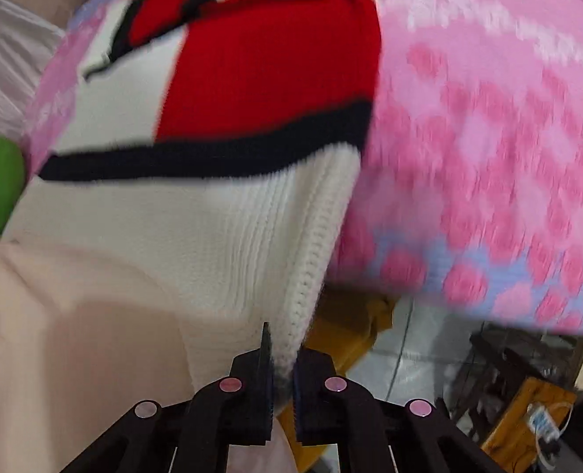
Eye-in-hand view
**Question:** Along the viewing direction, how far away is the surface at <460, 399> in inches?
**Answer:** 31.2in, roughly.

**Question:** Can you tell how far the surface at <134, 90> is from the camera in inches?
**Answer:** 11.7in or so.

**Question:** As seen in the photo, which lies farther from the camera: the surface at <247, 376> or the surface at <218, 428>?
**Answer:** The more distant is the surface at <247, 376>.

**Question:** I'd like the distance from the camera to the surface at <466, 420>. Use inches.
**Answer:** Maybe 30.1in.

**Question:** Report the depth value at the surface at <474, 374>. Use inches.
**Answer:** The surface at <474, 374> sits about 31.1in away.

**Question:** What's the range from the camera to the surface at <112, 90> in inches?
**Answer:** Roughly 12.1in.

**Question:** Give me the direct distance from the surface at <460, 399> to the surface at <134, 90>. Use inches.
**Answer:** Estimated: 51.8in.

